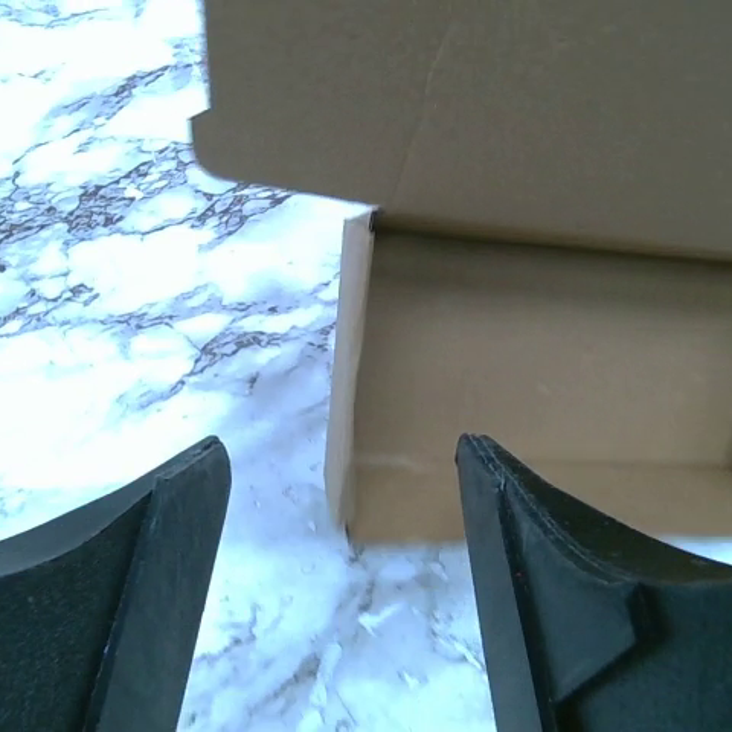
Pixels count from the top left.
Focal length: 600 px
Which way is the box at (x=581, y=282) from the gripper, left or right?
right
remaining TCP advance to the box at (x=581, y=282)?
~81 millimetres
